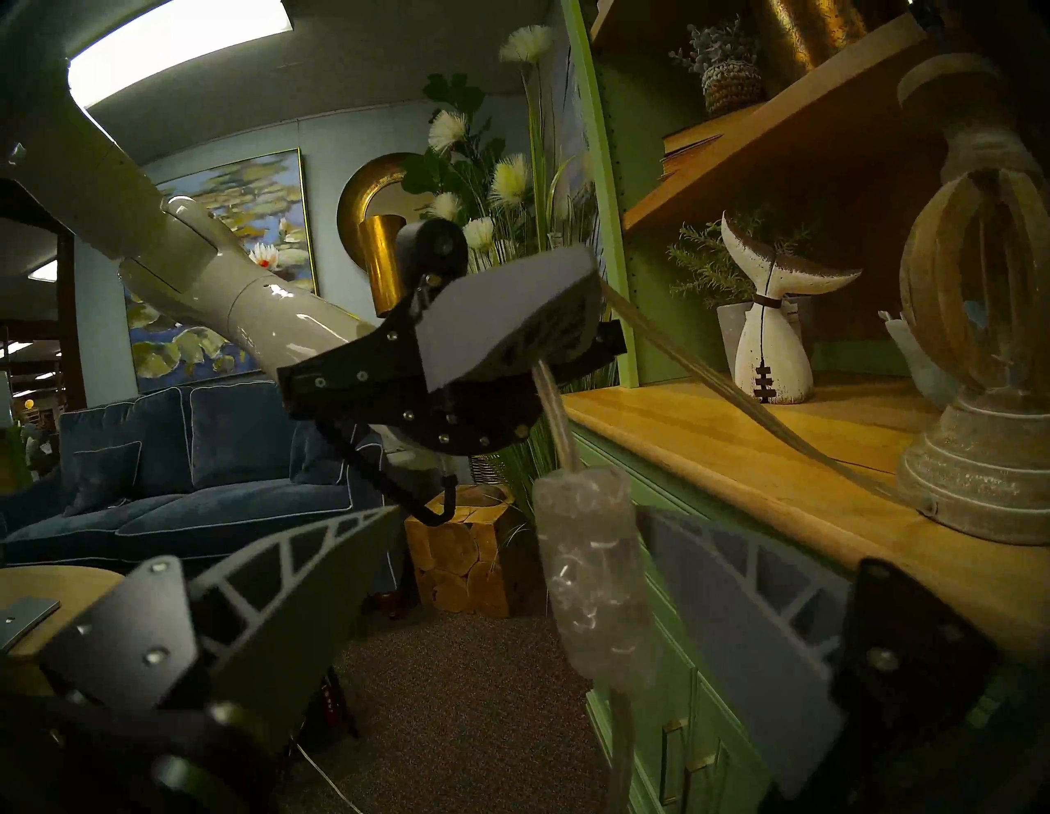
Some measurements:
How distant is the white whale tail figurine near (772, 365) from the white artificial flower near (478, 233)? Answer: They're about 876 mm apart.
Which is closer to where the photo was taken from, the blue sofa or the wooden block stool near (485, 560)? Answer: The wooden block stool sits closer.
